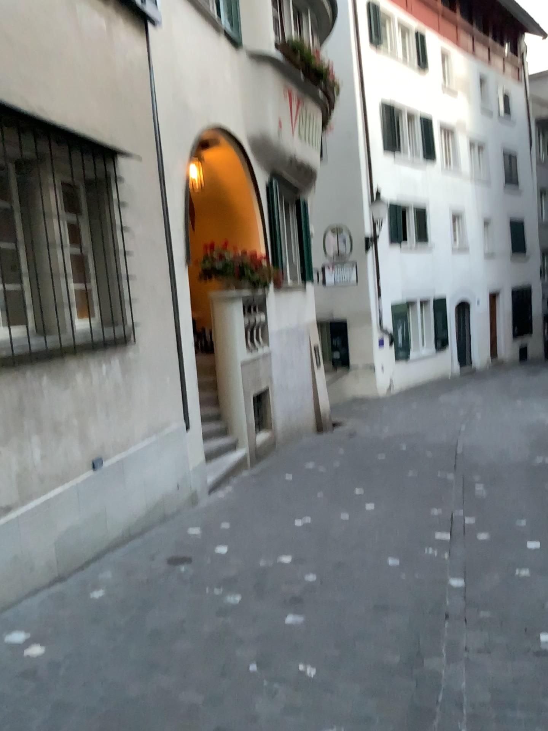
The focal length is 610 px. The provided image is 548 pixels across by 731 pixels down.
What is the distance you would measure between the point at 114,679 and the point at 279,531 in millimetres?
2348

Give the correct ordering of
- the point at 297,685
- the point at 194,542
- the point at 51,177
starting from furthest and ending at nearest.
the point at 194,542, the point at 51,177, the point at 297,685

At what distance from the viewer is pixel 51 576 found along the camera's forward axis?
3.81 m

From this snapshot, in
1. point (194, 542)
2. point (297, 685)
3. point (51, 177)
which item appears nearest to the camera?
point (297, 685)

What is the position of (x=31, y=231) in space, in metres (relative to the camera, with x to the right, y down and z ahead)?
(-1.47, -0.77, 3.71)

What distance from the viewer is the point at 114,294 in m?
4.80

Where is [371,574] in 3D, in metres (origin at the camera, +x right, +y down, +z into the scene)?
(0.64, 1.42, 3.99)

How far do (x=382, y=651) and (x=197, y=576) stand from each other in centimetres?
146

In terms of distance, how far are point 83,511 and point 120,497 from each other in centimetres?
52

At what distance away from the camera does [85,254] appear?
442 centimetres

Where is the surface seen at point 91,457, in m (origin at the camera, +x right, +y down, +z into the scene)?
(-1.29, 0.71, 4.32)

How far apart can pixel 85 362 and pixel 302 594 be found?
7.04 feet

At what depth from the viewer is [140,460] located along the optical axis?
4.99 metres

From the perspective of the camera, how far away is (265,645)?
9.85 feet

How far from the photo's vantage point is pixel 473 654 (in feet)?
9.42

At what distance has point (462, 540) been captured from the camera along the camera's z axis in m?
4.54

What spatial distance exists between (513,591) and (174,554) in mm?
2298

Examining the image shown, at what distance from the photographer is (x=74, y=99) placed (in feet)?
14.3

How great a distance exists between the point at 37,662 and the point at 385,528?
287 cm

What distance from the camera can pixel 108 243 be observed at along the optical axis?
4.75m

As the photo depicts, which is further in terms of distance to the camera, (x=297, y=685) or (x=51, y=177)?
(x=51, y=177)

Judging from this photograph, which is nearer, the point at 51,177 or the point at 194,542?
the point at 51,177

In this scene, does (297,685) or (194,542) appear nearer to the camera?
(297,685)
